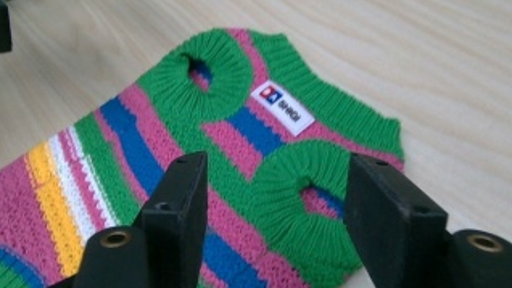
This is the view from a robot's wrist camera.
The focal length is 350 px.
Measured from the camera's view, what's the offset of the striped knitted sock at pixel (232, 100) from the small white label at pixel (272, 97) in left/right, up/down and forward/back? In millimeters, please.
22 mm left, then 0 mm down, then 9 mm forward

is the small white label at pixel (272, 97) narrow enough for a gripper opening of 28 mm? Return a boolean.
True

